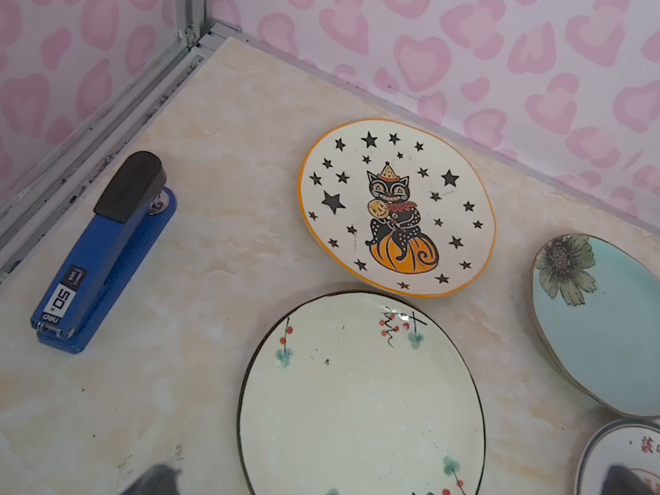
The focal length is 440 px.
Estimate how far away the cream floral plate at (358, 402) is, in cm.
35.6
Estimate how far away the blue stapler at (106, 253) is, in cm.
34.4
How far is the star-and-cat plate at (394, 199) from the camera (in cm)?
45.7
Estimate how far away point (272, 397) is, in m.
0.343
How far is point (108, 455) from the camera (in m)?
0.301
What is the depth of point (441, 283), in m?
0.440
